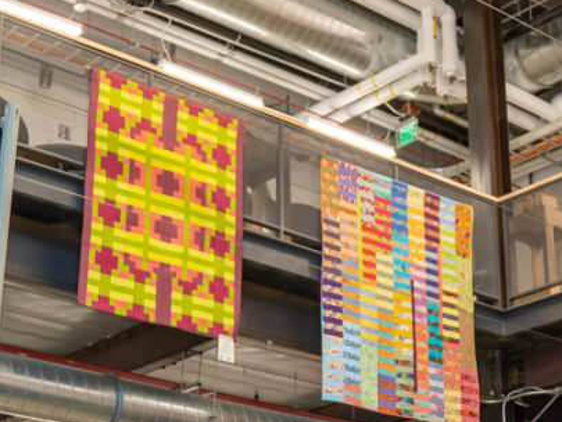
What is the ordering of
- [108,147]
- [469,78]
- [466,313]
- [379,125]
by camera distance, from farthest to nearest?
[379,125] > [469,78] > [466,313] > [108,147]

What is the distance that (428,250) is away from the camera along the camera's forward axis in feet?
33.4

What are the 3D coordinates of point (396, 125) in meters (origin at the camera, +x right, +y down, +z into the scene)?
(1.46, -1.08, 15.38)

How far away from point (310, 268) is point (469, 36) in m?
4.69

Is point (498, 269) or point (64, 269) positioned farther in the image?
point (498, 269)

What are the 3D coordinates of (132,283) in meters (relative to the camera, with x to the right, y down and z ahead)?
(-1.01, 0.50, 8.32)

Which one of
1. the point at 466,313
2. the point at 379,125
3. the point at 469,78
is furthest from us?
the point at 379,125

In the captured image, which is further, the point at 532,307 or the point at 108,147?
the point at 532,307

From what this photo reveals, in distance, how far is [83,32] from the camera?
13.6 meters

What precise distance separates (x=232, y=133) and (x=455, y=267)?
7.72 feet

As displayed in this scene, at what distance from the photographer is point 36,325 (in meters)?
12.7

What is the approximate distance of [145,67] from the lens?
29.8ft

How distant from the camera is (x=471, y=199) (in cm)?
1089

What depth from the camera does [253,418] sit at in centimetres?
1116

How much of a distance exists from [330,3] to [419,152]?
3847 millimetres

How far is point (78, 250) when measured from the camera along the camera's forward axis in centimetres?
896

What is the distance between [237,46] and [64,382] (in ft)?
17.9

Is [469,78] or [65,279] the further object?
[469,78]

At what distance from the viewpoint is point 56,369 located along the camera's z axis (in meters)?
9.99

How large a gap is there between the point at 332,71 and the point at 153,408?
5747 millimetres

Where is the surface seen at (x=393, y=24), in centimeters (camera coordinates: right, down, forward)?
(124, -204, 1335)

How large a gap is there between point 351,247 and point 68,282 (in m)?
2.29

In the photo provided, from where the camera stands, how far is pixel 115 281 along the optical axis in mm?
8256
